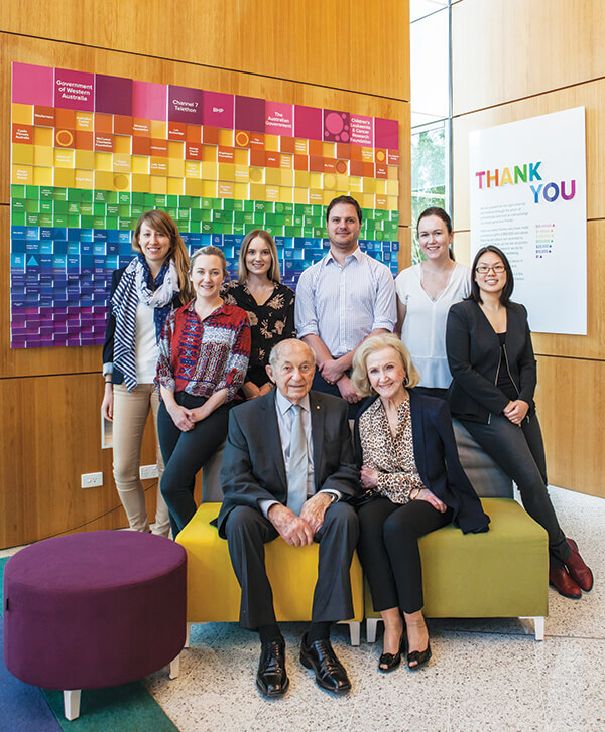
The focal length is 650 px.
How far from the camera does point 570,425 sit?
5.07 meters

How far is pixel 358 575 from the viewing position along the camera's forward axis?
265 cm

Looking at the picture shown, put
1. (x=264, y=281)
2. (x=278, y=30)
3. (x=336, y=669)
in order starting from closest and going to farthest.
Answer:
(x=336, y=669), (x=264, y=281), (x=278, y=30)

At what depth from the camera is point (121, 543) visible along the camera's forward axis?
2.54m

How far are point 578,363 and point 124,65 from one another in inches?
150

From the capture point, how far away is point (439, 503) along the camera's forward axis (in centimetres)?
279

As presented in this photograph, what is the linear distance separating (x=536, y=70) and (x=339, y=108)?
1.76 metres

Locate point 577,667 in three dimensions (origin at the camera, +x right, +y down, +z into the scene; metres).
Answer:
(1.08, 1.19, 2.57)

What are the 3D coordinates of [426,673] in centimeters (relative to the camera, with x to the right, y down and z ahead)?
(48, 119, 252)

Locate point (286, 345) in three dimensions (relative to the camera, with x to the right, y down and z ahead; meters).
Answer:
(-0.07, -0.09, 2.82)

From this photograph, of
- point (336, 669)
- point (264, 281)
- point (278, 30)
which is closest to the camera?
point (336, 669)

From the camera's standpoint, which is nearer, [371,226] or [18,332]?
[18,332]

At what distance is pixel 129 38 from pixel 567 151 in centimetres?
325

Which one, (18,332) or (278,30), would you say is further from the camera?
(278,30)

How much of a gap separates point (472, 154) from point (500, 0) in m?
1.27

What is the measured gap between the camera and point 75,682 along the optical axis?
213 centimetres

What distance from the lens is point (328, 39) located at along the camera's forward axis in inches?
183

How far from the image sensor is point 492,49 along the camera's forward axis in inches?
221

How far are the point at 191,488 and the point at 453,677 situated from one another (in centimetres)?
147

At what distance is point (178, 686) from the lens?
8.02 feet

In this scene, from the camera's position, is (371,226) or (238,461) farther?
(371,226)

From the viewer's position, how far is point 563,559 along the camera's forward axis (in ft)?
10.8

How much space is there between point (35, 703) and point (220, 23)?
3.94 m
